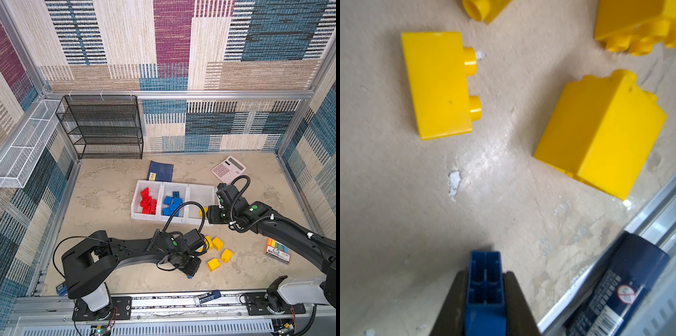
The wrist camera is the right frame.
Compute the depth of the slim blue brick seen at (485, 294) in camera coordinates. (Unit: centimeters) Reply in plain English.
Seen from the camera, the slim blue brick seen at (485, 294) lies at a depth of 8.2 centimeters.
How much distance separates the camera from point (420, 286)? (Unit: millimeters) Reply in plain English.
In this image, the depth of point (420, 286) is roughly 99 millimeters.
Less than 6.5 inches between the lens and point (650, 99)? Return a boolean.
true
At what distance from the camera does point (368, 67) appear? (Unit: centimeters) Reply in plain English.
The estimated depth of point (368, 67) from the camera is 7.0 centimeters.
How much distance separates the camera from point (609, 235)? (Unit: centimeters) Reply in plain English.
Point (609, 235) appears at a camera distance of 15.0 centimeters.
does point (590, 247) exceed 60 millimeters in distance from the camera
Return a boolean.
true
